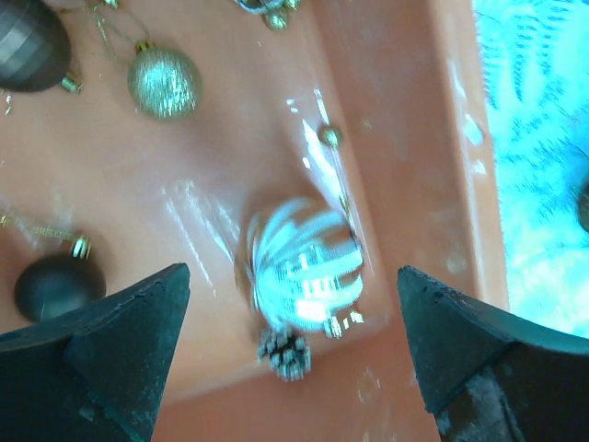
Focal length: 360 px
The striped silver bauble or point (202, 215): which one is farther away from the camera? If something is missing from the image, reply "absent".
Point (202, 215).
